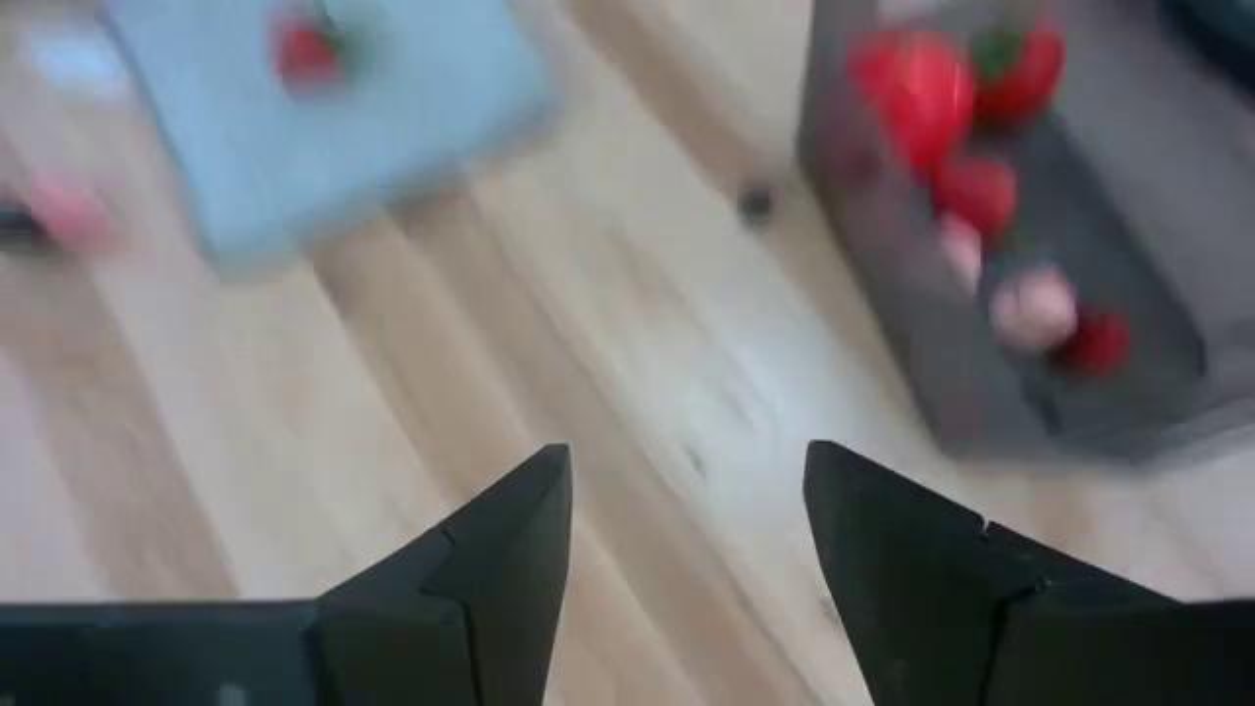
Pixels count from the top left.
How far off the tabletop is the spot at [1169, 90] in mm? 0
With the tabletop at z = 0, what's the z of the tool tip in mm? 155
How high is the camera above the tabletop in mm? 266
